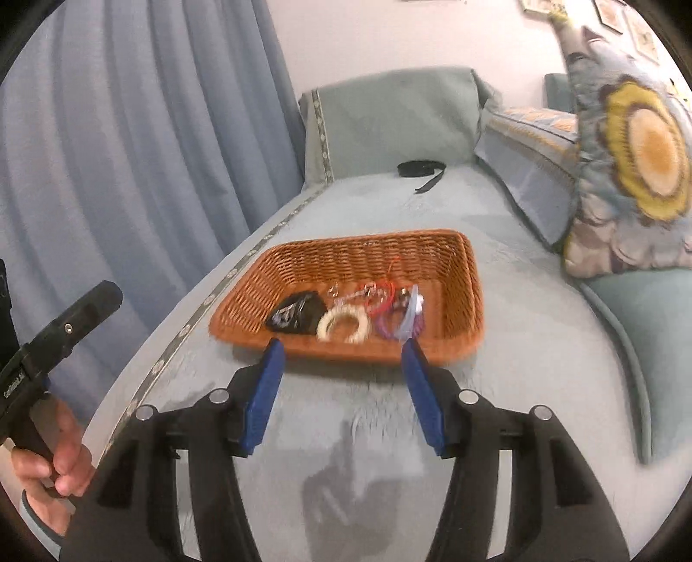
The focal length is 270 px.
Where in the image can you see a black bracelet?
(299, 311)

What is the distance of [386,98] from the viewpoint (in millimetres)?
894

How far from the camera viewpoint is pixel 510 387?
0.198 meters

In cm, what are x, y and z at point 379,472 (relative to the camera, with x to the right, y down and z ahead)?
(2.7, 15.0, 16.8)

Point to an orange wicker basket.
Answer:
(459, 303)

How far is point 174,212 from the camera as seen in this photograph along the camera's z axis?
0.600 m

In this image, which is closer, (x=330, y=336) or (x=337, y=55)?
(x=330, y=336)

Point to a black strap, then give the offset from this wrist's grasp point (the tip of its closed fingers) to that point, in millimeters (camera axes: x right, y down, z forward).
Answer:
(422,169), offset (278, -438, 742)

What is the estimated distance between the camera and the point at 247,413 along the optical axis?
6.9 centimetres

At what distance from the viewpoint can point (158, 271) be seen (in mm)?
532

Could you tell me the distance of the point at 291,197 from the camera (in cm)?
111.3

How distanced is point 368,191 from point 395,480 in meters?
0.774

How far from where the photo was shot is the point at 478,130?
0.822 metres

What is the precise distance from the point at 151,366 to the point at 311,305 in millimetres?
309

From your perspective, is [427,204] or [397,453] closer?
[397,453]

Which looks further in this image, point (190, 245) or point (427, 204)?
point (190, 245)

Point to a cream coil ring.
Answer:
(344, 327)

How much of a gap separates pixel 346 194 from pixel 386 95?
0.517 meters

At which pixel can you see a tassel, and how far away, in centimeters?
[411,310], 26.8 centimeters

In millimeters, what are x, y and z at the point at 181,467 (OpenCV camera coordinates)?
(-169, 193, 185)

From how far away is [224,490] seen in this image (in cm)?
4.0

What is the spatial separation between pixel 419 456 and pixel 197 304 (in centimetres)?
46.1
